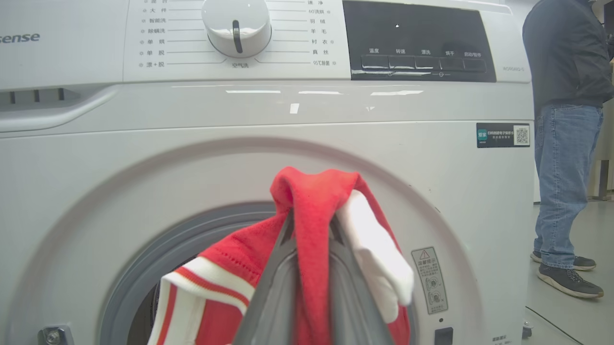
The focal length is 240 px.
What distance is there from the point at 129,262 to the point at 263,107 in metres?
0.176

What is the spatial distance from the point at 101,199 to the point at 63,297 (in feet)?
0.315

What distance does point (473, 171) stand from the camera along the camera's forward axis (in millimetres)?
221

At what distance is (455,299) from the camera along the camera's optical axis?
22.3cm

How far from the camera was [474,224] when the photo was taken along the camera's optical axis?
217 millimetres

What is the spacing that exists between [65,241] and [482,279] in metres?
0.371

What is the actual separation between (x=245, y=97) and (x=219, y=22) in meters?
0.057

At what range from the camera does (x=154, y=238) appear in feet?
0.643

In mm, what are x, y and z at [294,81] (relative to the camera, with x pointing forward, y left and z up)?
(196, 12, 86)

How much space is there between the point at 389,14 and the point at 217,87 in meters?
0.169

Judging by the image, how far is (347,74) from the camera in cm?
20.2

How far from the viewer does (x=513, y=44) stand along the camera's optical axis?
22.3 cm

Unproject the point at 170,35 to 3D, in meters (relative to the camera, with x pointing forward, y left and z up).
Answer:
(0.186, 0.114, 0.122)

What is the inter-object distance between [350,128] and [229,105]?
4.10 inches

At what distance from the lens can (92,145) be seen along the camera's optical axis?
178 mm

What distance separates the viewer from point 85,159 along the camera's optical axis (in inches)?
6.98

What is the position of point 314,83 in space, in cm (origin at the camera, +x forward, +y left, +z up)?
(19.8, -0.5, 8.5)

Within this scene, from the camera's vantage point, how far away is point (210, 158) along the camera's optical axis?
19.6cm
